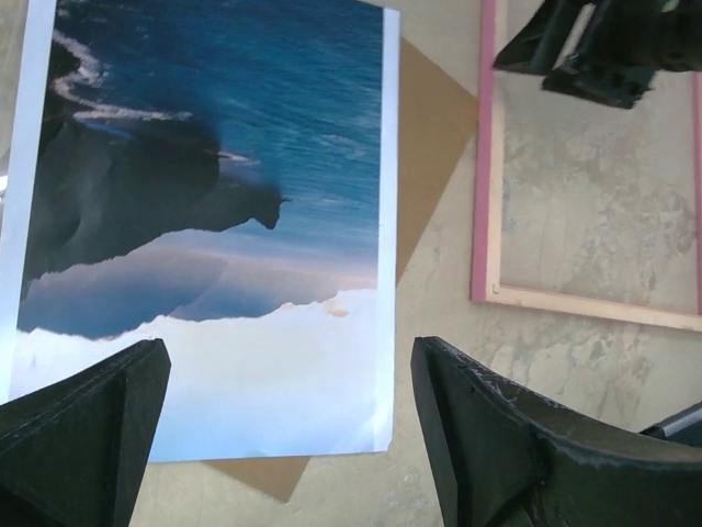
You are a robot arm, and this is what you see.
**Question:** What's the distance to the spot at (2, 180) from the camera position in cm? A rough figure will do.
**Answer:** About 30 centimetres.

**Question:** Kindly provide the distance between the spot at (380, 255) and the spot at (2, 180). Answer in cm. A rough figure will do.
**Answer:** About 29 centimetres.

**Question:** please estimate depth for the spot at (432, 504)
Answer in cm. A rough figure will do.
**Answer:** About 41 centimetres.

